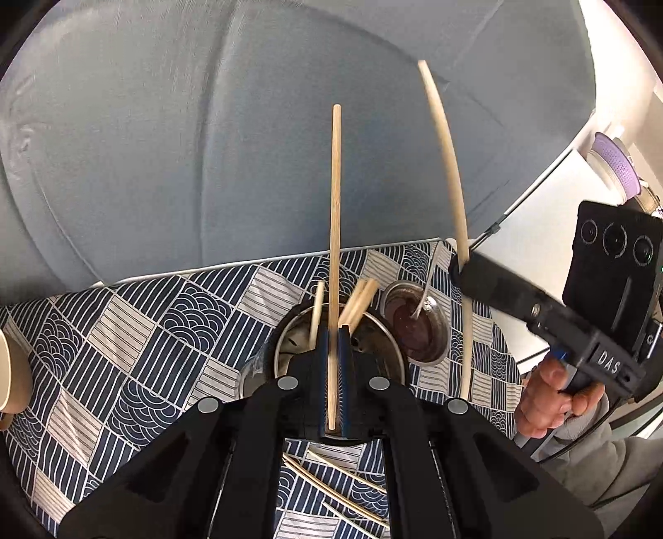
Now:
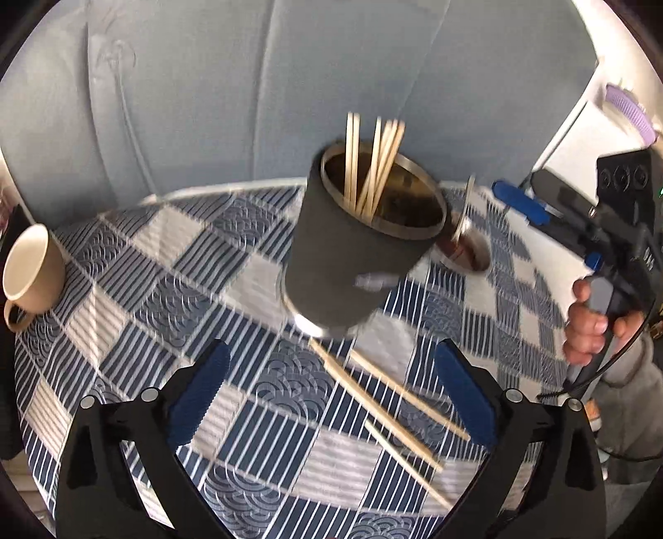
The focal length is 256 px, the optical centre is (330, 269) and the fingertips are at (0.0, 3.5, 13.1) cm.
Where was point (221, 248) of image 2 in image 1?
[176, 349]
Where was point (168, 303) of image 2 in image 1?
[136, 412]
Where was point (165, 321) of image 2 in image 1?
[137, 430]
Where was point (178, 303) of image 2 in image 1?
[146, 412]
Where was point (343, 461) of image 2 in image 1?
[307, 531]
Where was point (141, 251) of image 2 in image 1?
[98, 351]
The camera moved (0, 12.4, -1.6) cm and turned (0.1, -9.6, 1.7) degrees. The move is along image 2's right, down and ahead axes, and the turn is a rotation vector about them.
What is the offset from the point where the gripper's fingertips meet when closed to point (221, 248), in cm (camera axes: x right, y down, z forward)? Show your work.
Match in image 1: (176, 349)
Lens distortion: too large to triangulate
Depth: about 28.4 cm
Right of the camera: about -13.0 cm
Down from the camera: about -2.6 cm
Offset = (right, down, depth) - fingertips = (-13.0, -2.6, 28.4) - (0.0, 3.5, 13.1) = (-13.0, -6.1, 15.3) cm
Between the fingers? no
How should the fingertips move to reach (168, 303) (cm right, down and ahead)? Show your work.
Match in image 1: (136, 412)
Lens distortion: too large to triangulate
Depth: about 22.9 cm
Right of the camera: about -17.1 cm
Down from the camera: about 3.6 cm
Offset = (right, down, depth) - fingertips = (-17.1, 3.6, 22.9) - (0.0, 3.5, 13.1) = (-17.1, 0.1, 9.8) cm
Between the fingers? no
